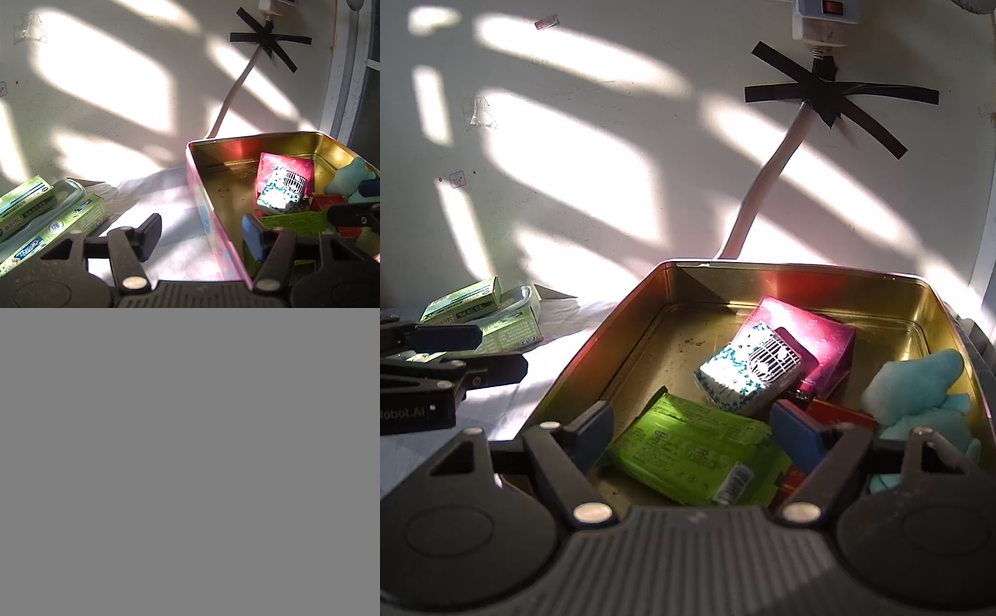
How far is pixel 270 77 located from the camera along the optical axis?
0.446m

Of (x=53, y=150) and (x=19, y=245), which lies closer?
(x=19, y=245)

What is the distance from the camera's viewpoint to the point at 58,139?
0.338m

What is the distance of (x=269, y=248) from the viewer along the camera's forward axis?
0.097 meters

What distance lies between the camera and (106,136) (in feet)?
1.227

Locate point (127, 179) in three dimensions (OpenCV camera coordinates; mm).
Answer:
(-118, 47, 414)

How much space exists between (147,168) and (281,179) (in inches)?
9.84

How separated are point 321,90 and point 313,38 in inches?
6.00

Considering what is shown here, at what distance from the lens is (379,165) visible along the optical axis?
458 millimetres

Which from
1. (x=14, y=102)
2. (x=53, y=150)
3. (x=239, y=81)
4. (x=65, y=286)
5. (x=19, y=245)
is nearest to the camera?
(x=65, y=286)

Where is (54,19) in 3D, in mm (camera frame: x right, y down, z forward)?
(-203, -203, 248)

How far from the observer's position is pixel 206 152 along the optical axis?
1.334 feet

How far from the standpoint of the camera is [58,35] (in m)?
0.263

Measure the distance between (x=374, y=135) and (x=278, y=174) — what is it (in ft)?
1.327

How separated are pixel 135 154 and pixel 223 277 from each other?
0.270 meters

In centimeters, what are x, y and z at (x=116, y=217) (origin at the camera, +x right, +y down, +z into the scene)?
(-11.1, 9.4, 31.8)

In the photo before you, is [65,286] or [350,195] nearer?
[65,286]

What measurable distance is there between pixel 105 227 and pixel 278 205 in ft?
0.817

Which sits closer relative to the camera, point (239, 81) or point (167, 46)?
point (167, 46)

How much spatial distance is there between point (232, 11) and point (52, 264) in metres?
0.430

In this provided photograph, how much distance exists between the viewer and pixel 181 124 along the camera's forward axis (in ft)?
1.381

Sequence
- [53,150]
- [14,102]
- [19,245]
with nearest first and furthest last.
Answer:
[19,245]
[14,102]
[53,150]

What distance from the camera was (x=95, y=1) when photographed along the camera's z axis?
0.261 meters
